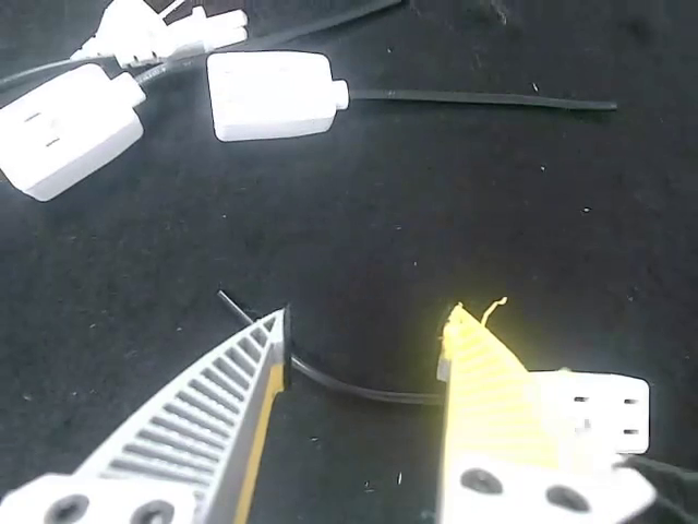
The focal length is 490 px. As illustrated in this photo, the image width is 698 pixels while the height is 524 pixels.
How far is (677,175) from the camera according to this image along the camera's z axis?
0.812ft

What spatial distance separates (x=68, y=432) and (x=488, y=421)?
164 mm

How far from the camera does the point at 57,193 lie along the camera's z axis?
19.4 centimetres

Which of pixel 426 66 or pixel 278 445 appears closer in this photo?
pixel 278 445

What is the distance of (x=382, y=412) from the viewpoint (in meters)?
0.203

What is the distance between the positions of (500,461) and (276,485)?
13.8cm

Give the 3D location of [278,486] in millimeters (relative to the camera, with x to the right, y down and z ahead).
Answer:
(-22, 89, 191)

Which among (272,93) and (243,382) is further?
(272,93)

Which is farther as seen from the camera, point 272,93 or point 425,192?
point 425,192

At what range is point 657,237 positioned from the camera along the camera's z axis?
9.39 inches

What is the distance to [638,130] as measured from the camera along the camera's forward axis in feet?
0.818

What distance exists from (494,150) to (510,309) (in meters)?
0.075

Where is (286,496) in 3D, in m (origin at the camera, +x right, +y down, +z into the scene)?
(-0.019, 0.092, 0.191)

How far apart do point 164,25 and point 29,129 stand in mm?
68

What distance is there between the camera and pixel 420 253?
219 millimetres

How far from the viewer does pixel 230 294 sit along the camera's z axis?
0.203 metres

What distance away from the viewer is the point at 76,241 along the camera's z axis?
7.79 inches
